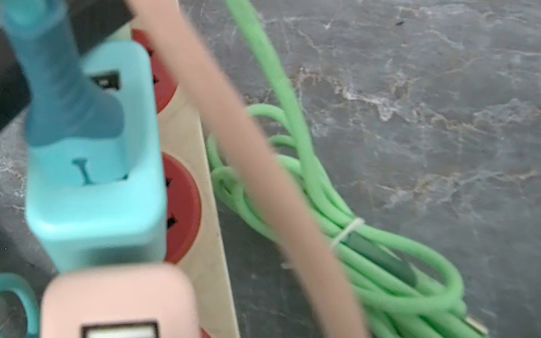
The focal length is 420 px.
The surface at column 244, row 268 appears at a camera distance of 14.9 cm.
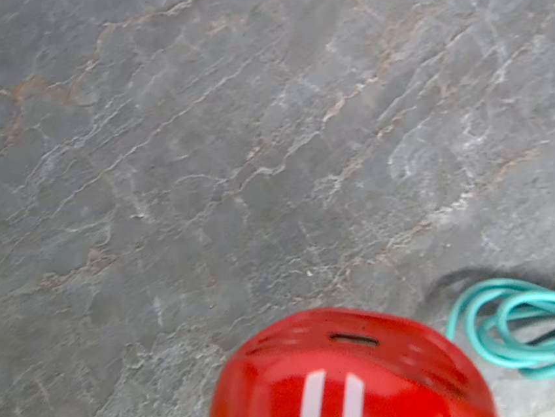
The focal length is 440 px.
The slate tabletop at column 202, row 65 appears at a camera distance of 20.3 cm.
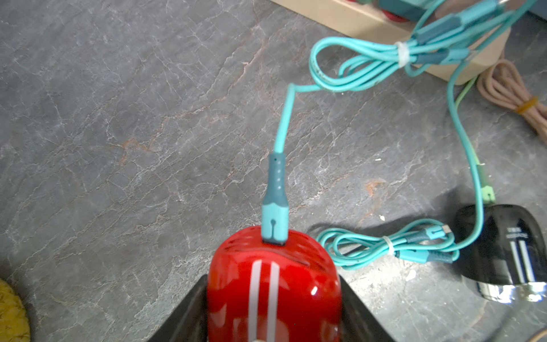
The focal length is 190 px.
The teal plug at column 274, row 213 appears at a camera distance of 7.3 cm.
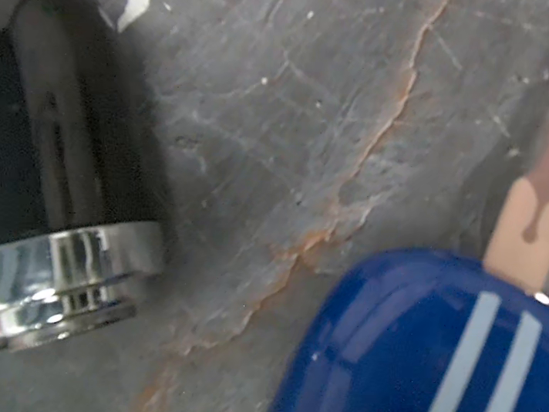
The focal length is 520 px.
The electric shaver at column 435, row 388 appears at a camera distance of 7.2 cm.
